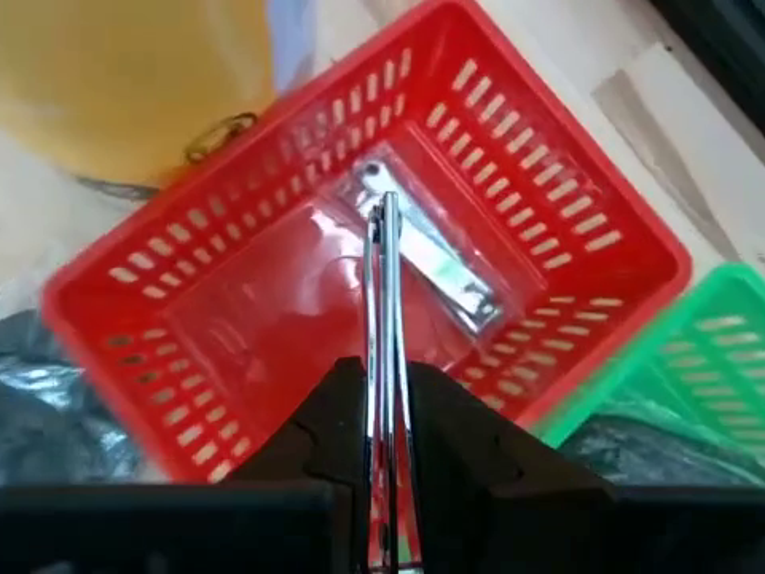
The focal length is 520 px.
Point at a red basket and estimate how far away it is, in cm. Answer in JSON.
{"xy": [526, 239], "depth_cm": 19.6}
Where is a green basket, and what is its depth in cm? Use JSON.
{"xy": [716, 367], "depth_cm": 17.7}
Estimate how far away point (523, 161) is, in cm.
17.4
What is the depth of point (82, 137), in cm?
12.1
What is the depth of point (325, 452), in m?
0.066
